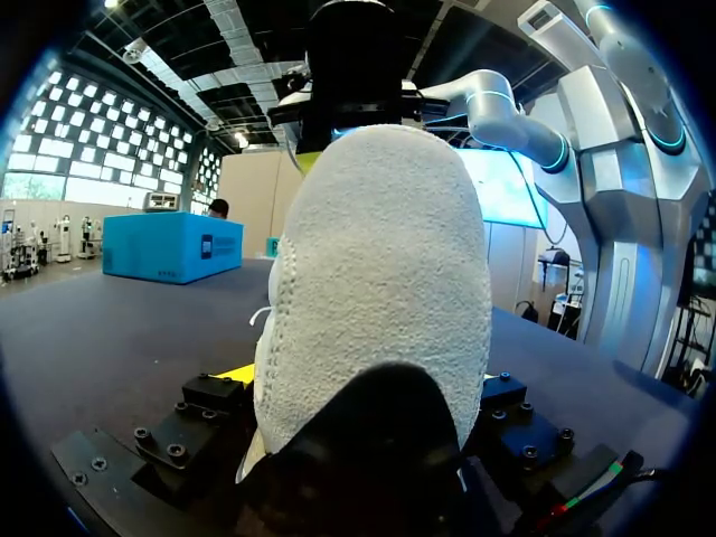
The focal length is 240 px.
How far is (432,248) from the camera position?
0.062m

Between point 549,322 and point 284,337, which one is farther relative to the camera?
point 549,322

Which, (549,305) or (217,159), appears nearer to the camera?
(549,305)

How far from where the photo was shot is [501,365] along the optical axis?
18.6cm

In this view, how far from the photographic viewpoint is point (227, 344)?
0.619 feet

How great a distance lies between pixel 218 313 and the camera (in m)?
0.261

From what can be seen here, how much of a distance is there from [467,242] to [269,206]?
252.6 centimetres

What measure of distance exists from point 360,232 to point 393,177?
0.76 inches

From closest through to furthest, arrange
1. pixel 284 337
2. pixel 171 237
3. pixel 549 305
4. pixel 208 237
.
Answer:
1. pixel 284 337
2. pixel 171 237
3. pixel 208 237
4. pixel 549 305

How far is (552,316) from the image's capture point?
1.795 m

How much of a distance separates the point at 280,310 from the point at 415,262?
1.52 inches

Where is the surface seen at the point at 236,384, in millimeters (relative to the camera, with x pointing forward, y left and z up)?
(79, 48, -44)

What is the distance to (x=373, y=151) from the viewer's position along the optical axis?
0.065 m

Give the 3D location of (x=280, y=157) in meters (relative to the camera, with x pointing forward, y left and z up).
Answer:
(2.245, 0.822, 1.263)

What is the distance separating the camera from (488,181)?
1667 millimetres

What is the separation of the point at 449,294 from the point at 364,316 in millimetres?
24

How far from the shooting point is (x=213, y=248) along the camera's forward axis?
0.494 meters

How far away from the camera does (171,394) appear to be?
0.327 ft

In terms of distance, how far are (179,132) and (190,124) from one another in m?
0.378

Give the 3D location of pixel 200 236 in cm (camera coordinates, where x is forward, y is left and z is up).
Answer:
(42.5, 33.4, 8.0)

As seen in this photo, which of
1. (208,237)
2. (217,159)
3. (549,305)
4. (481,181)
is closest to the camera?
(208,237)

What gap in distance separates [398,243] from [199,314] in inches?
11.11

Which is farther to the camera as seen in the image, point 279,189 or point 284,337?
point 279,189
